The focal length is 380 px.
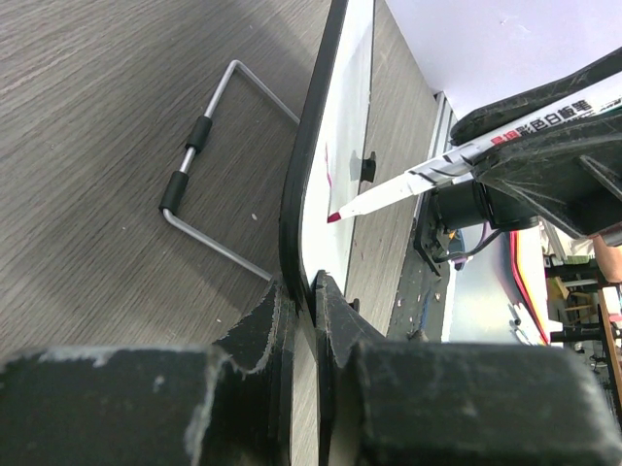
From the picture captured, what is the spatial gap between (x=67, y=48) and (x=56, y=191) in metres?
0.08

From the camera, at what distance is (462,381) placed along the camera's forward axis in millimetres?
31

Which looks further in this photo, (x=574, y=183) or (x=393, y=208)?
(x=393, y=208)

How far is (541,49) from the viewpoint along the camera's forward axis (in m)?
0.62

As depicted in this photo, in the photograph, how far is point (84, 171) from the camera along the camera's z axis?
0.19 meters

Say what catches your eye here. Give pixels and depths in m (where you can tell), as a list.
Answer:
- short pink stroke (328, 167)
- pink-tipped marker (408, 184): 0.142 m
- wire stand (175, 192)

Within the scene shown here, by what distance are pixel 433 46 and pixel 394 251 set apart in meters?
0.44

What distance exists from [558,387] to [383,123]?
48.4cm

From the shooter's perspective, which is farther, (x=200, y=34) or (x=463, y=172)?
(x=200, y=34)

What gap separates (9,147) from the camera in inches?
6.69

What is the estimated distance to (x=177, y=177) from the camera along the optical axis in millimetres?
229

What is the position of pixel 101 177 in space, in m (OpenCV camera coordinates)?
(-0.110, -0.030, 0.198)

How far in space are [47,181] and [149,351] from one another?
0.19m

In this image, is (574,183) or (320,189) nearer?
(320,189)

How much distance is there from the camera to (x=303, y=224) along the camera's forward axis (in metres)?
0.11

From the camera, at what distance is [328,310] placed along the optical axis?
3.99 inches

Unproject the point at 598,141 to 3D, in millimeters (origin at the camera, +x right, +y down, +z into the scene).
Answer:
(95, -31, 126)

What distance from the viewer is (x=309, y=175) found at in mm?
110
